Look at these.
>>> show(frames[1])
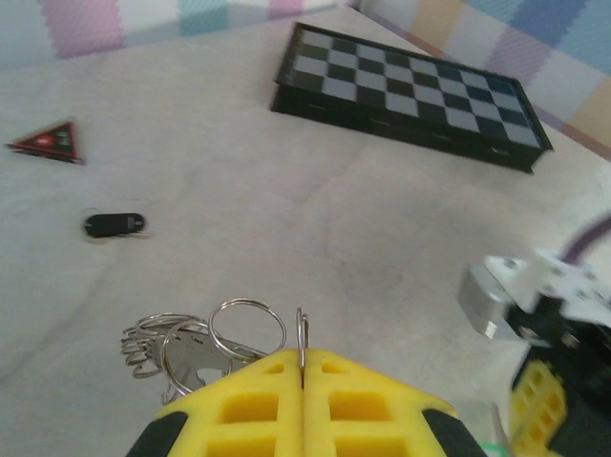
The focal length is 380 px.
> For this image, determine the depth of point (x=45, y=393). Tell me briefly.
Point (x=45, y=393) has a depth from the camera of 23.4 cm.
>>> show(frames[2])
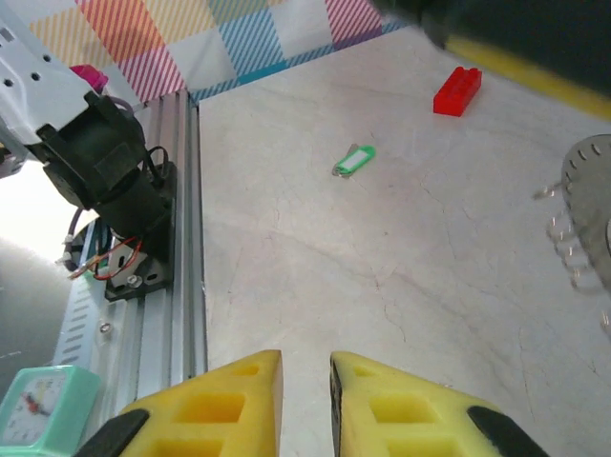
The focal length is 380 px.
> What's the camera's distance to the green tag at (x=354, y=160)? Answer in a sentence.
In camera coordinates, the green tag at (x=354, y=160) has a depth of 41.0 cm.
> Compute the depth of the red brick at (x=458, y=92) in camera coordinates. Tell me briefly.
The red brick at (x=458, y=92) sits 41.0 cm from the camera.
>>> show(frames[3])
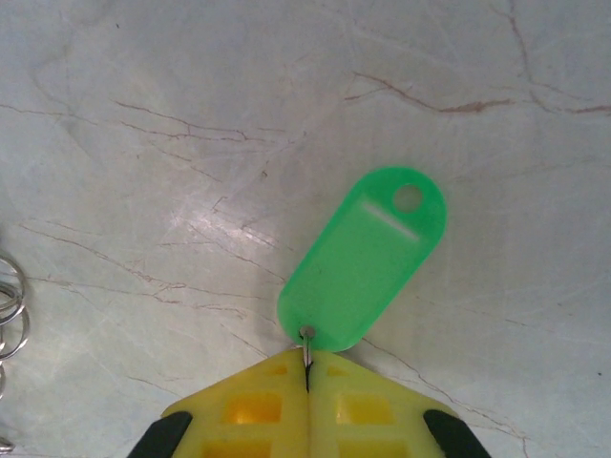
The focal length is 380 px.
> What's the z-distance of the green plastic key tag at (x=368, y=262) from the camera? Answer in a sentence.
From the lens, the green plastic key tag at (x=368, y=262) is about 8.5 cm away.
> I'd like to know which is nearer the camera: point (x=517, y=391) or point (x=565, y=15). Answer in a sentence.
Looking at point (x=517, y=391) and point (x=565, y=15), what sits nearer the lens is point (x=565, y=15).
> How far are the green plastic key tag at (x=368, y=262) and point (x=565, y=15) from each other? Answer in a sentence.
The distance separating the green plastic key tag at (x=368, y=262) and point (x=565, y=15) is roughly 5.7 cm.
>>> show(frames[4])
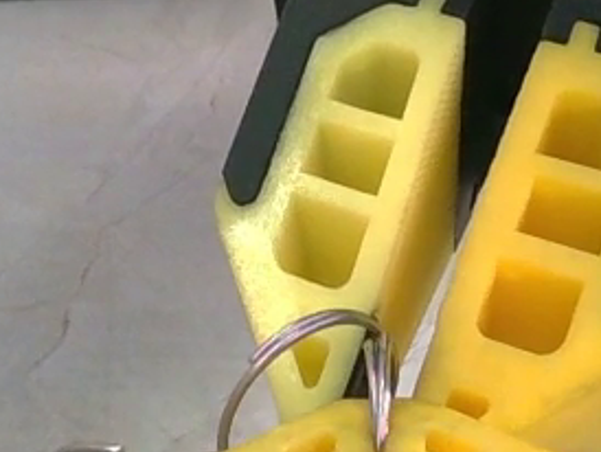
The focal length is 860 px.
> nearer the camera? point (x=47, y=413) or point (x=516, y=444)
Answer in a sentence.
Measured from the camera, the closer of point (x=47, y=413) and point (x=516, y=444) is point (x=516, y=444).
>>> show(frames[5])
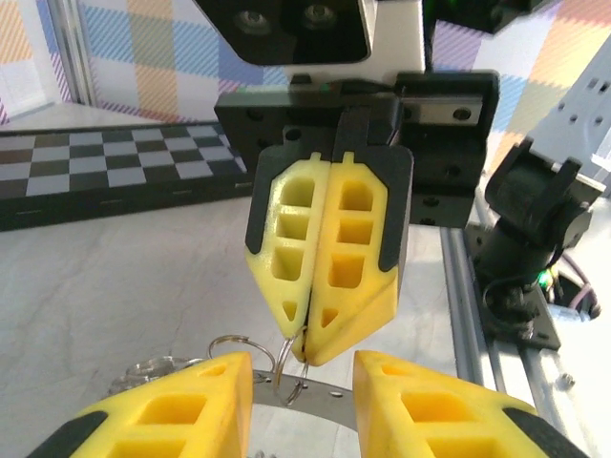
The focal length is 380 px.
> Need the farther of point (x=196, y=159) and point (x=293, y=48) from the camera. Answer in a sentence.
Measured from the camera, the farther of point (x=196, y=159) and point (x=293, y=48) is point (x=196, y=159).
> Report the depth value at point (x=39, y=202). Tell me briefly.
Point (x=39, y=202) lies at roughly 39.4 cm from the camera.
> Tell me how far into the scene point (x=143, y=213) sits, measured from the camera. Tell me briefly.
Point (x=143, y=213) has a depth from the camera of 45.4 cm.
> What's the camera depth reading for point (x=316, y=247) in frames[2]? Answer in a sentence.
The camera sees point (x=316, y=247) in frames[2] at a depth of 34.9 cm.
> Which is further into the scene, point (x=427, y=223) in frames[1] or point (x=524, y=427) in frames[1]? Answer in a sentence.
As for point (x=427, y=223) in frames[1] and point (x=524, y=427) in frames[1], the farther away is point (x=427, y=223) in frames[1].
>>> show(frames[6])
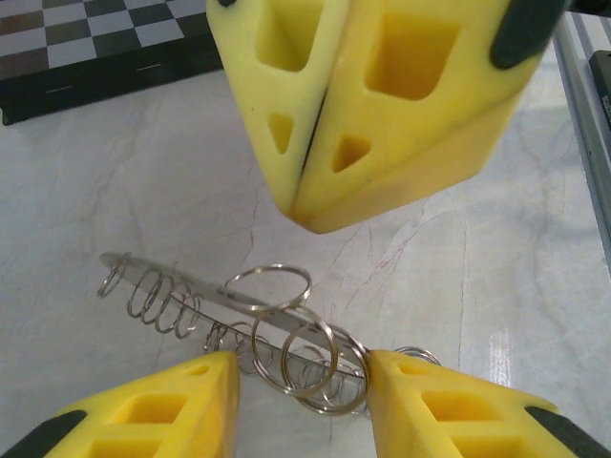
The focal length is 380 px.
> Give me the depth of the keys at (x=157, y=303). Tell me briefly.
The keys at (x=157, y=303) are at a depth of 23.5 cm.
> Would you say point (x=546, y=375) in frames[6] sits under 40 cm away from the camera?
yes
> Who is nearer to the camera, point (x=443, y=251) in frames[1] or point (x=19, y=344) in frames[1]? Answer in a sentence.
Looking at point (x=443, y=251) in frames[1] and point (x=19, y=344) in frames[1], the camera sits closer to point (x=19, y=344) in frames[1].
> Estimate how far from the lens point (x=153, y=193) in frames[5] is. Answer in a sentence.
The distance between the lens and point (x=153, y=193) in frames[5] is 44.6 cm.
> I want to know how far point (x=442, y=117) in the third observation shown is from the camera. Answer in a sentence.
The camera depth at point (x=442, y=117) in the third observation shown is 7.3 cm.
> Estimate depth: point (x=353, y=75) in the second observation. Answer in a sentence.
The distance between the camera and point (x=353, y=75) in the second observation comes out to 53.2 cm.
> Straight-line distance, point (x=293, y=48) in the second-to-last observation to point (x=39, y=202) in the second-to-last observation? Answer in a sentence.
Going straight from point (x=293, y=48) in the second-to-last observation to point (x=39, y=202) in the second-to-last observation covers 39.8 cm.
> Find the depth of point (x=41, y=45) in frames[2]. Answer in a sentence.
Point (x=41, y=45) in frames[2] appears at a camera distance of 29.1 cm.
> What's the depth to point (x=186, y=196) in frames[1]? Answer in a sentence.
Looking through the camera, point (x=186, y=196) in frames[1] is about 35.8 cm away.
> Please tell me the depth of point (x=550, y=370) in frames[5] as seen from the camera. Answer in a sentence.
In camera coordinates, point (x=550, y=370) in frames[5] has a depth of 33.3 cm.
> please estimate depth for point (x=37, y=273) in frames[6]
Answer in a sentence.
From the lens, point (x=37, y=273) in frames[6] is about 24.8 cm away.
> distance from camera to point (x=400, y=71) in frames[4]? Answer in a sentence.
The image puts point (x=400, y=71) in frames[4] at a depth of 11.6 cm.
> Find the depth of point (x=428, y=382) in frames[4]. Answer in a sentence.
The z-distance from the camera to point (x=428, y=382) in frames[4] is 10.2 cm.
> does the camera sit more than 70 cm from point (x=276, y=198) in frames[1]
no
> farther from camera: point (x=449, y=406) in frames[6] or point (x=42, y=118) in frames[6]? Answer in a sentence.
Of point (x=449, y=406) in frames[6] and point (x=42, y=118) in frames[6], the one with the larger depth is point (x=42, y=118) in frames[6].
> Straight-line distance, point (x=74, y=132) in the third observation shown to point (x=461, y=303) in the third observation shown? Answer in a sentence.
distance from point (x=74, y=132) in the third observation shown to point (x=461, y=303) in the third observation shown is roughly 10.1 cm
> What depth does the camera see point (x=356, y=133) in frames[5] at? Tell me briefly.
Point (x=356, y=133) in frames[5] sits 12.2 cm from the camera.
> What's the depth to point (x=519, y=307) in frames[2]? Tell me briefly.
The depth of point (x=519, y=307) in frames[2] is 26.8 cm.
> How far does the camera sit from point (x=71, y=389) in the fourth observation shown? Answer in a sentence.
By my estimate, point (x=71, y=389) in the fourth observation shown is 27.6 cm from the camera.
